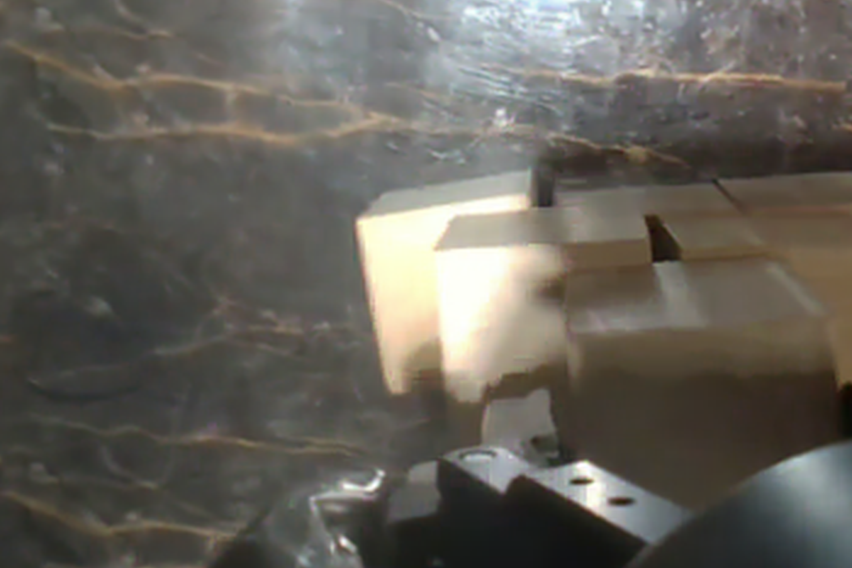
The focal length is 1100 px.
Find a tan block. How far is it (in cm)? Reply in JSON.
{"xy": [702, 364], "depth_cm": 18.3}
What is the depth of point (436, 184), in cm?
34.5
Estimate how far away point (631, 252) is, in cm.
23.9
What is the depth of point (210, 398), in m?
0.359
